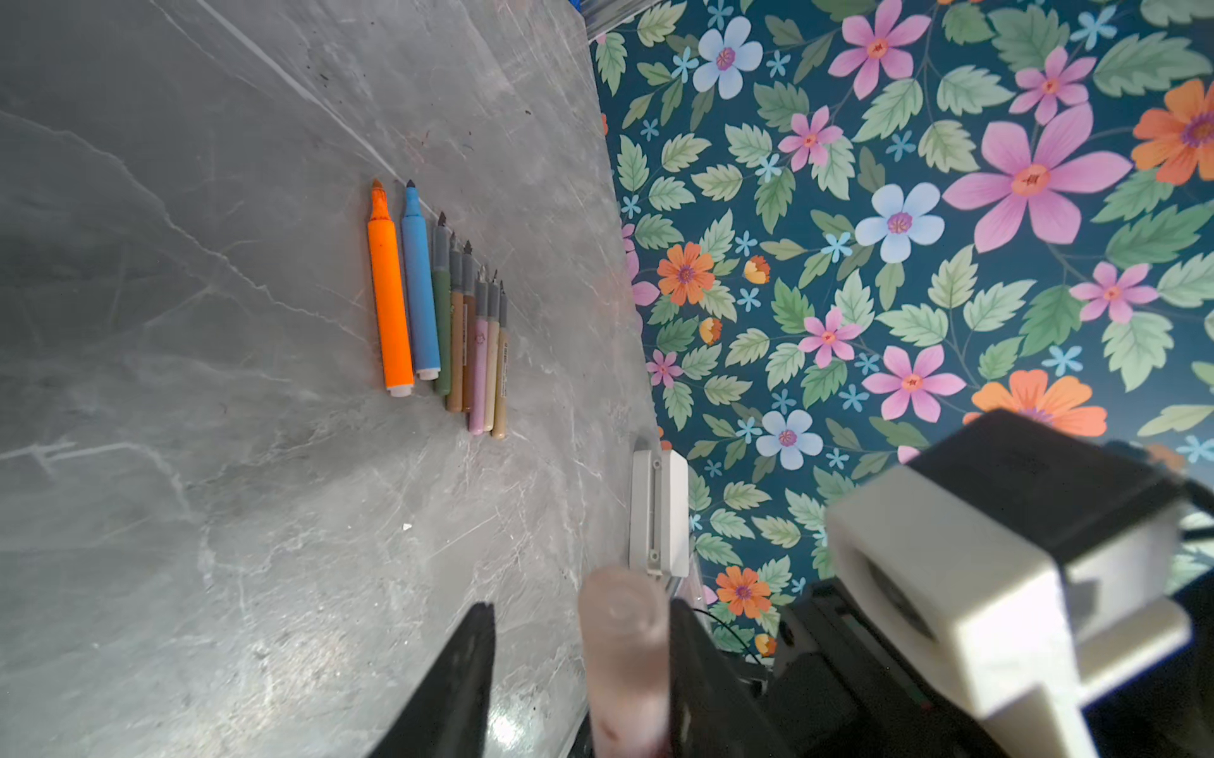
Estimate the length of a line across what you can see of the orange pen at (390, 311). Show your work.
True span ≈ 12.3 cm
Edges: (375, 179), (401, 396)
Apparent span = √((401 − 375)² + (396 − 179)²) = 219 px
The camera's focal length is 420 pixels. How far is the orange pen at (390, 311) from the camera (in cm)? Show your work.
Depth = focal length × true span ÷ apparent span = 420 × 12.3 ÷ 219 = 23.6 cm
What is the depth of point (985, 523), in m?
0.075
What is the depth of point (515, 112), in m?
0.412
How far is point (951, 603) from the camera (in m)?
0.069
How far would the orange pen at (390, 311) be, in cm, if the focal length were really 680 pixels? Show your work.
Depth = focal length × true span ÷ apparent span = 680 × 12.3 ÷ 219 = 38.2 cm
